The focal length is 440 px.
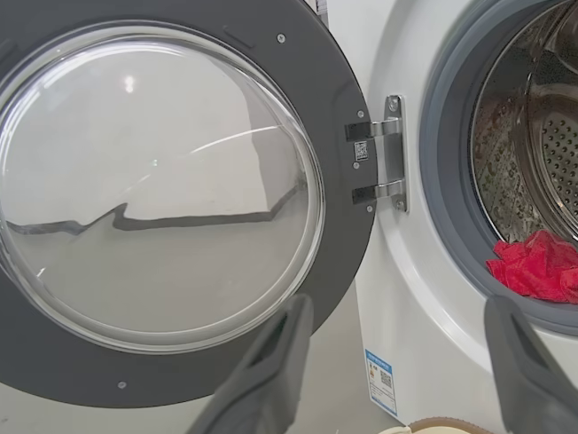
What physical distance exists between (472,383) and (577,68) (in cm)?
46.7

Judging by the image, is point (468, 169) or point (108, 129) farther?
point (468, 169)

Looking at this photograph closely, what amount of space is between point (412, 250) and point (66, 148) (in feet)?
1.178

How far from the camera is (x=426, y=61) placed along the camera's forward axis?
419 mm

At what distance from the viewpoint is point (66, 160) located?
37.1 centimetres

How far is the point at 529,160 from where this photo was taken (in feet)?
2.119

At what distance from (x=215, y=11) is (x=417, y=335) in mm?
417

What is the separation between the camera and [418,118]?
44.8cm

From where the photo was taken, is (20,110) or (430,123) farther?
(430,123)

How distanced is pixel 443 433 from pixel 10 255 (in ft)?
1.525

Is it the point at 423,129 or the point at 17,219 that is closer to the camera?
the point at 17,219

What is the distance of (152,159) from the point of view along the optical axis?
38.8 cm

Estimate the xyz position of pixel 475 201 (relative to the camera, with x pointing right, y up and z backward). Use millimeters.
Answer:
(212, 19, -478)

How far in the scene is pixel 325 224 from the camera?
1.501 ft

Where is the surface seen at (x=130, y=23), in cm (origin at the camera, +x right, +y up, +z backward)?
(-12.0, 14.8, -36.6)

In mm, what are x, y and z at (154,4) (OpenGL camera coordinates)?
(-103, 165, -368)

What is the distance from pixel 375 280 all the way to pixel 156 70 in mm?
360

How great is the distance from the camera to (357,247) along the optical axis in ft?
1.631

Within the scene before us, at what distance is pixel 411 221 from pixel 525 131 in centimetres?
29.0

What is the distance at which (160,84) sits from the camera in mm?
376

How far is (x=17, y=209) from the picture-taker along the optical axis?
36.7 cm
